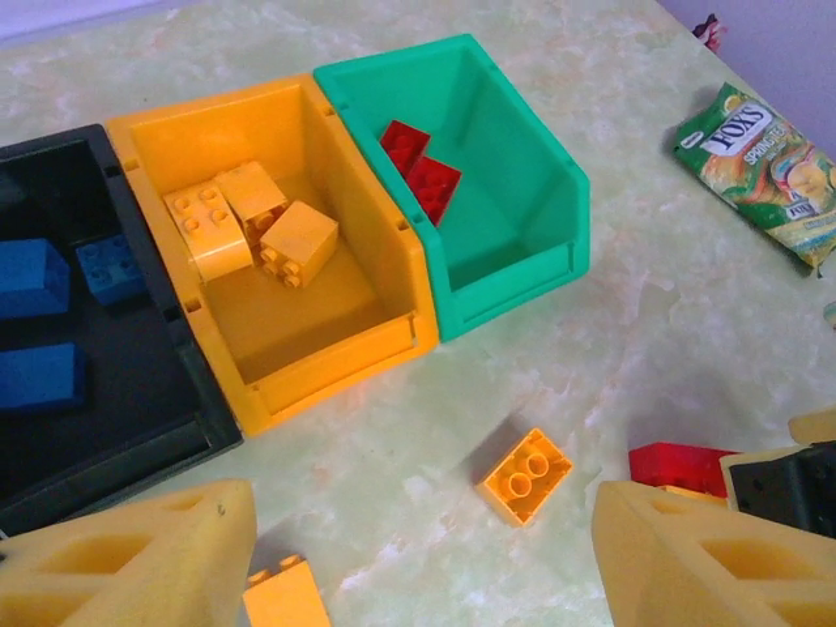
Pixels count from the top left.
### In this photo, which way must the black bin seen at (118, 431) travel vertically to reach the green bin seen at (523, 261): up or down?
Up.

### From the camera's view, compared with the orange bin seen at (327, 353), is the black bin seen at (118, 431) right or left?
Left.

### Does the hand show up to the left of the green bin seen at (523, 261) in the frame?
Yes.

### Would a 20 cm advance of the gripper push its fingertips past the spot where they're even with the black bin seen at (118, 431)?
Yes.

